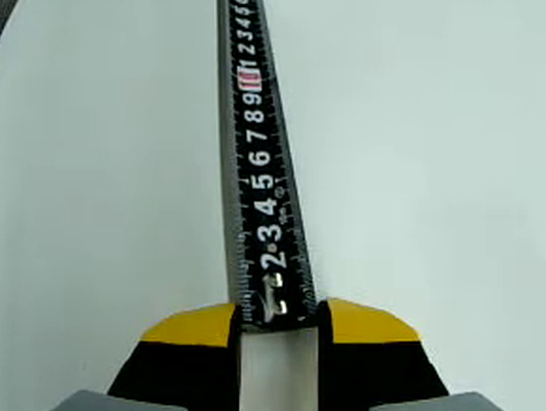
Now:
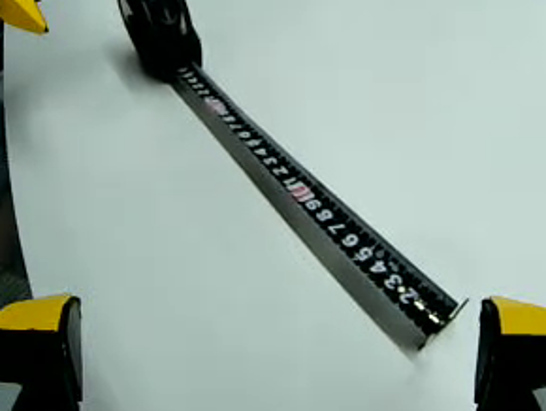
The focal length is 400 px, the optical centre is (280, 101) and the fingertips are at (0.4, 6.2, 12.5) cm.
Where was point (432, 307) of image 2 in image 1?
[286, 294]
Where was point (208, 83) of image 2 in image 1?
out of view
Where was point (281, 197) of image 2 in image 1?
[226, 76]
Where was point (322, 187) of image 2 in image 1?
[275, 86]
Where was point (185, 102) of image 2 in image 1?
out of view
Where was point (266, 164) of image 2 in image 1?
[235, 36]
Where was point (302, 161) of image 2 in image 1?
[275, 50]
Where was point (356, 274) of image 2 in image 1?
[240, 200]
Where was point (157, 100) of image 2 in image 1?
out of view
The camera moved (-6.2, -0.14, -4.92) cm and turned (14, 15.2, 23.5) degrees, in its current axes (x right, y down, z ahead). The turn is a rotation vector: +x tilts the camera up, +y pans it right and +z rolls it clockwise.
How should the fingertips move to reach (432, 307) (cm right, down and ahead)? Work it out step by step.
Match in image 1: (286, 294)
Lens distortion: too large to triangulate
Depth by eye ≈ 14.6 cm
Right of the camera ≈ 6.5 cm
Down from the camera ≈ 8.8 cm
From the fingertips = (right, down, depth) − fingertips = (6.5, 8.8, 14.6) − (0.4, 6.2, 12.5) = (6.1, 2.6, 2.1) cm
If I closed now, would that point be between the fingertips? no
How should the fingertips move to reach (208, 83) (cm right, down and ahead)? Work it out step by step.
Match in image 1: out of view, so can't triangulate
Depth by eye ≈ 29.5 cm
Right of the camera = (x − centre x) × depth / focal length = (208 − 280) × 29.5 / 400 = -5.3 cm
Down from the camera = (y − centre y) × depth / focal length = (83 − 101) × 29.5 / 400 = -1.3 cm
From the fingertips = (right, down, depth) − fingertips = (-5.3, -1.3, 29.5) − (0.4, 6.2, 12.5) = (-5.7, -7.5, 17.0) cm
If I closed now, would that point be between the fingertips? no
